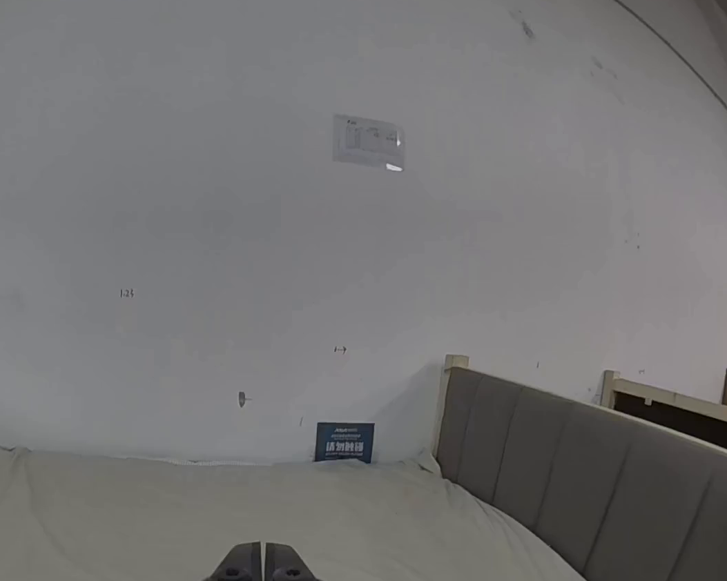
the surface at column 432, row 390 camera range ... 119.3 centimetres
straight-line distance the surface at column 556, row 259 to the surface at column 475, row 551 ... 110.7 centimetres
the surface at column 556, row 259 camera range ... 138.5 centimetres
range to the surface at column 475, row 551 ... 59.2 centimetres
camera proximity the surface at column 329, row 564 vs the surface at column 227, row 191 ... The surface at column 329, row 564
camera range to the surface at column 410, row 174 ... 121.5 centimetres
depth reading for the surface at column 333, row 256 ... 112.0 centimetres
